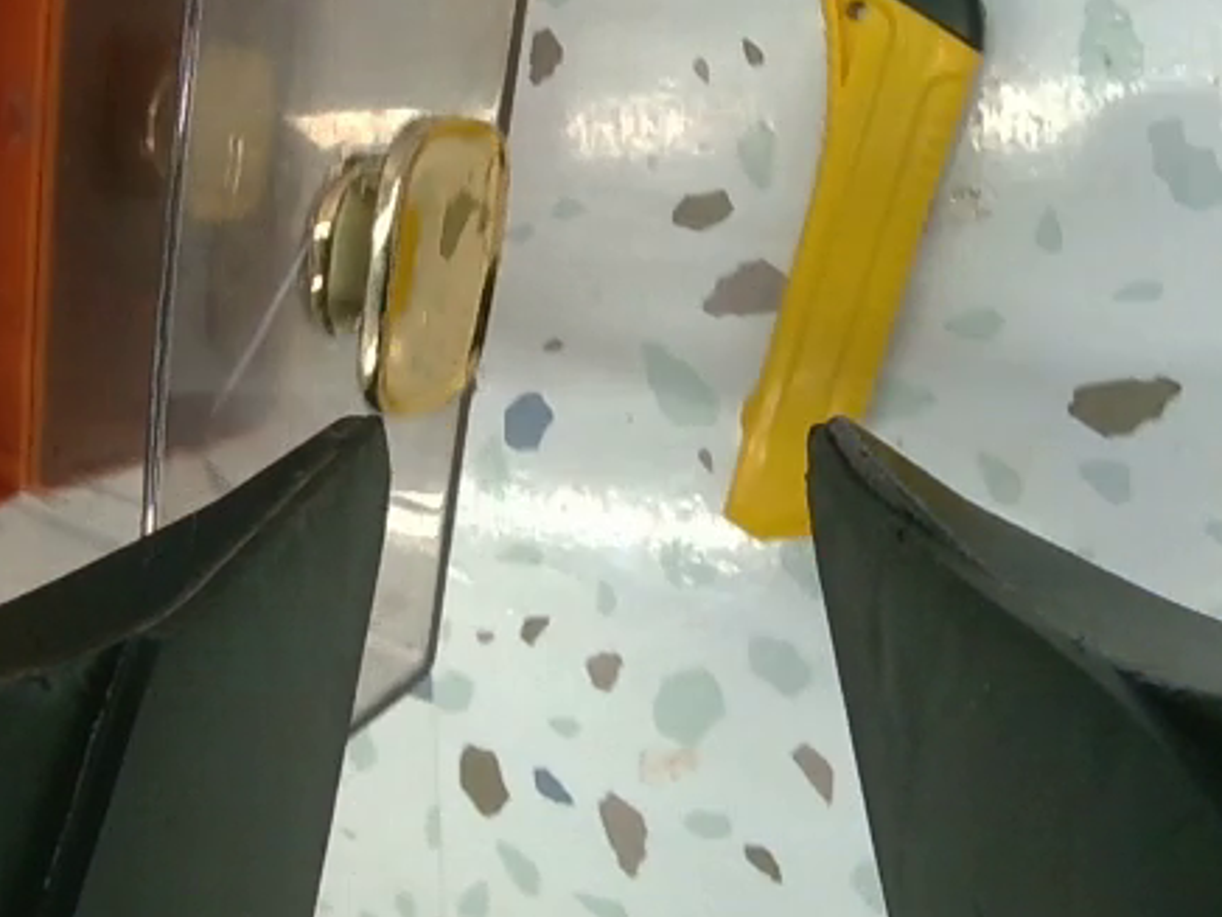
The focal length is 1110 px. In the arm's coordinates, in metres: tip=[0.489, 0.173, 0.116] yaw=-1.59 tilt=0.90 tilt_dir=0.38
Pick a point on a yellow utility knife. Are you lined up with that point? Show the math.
Yellow utility knife: at (901, 1)
Where the gripper would land if it went straight down: (786, 367)
Offset right in the image ~ 0.024 m
Offset up in the image ~ 0.071 m
Image right, in the arm's axes = (cos(yaw), sin(yaw)) = (cos(-1.59), sin(-1.59)) = (-0.019, -1.000)
Image up, in the arm's axes = (-sin(yaw), cos(yaw)) = (1.000, -0.019)
Move = offset right * image right + offset up * image up = 0.024 * (-0.019, -1.000) + 0.071 * (1.000, -0.019) = (0.071, -0.025) m
Goal = tip + move = (0.489, 0.173) + (0.071, -0.025) = (0.560, 0.148) m
Distance to move = sqrt(0.071**2 + (-0.025)**2) = 0.075 m
Lined up (within 0.02 m)? 0.075 >= 0.02, so no
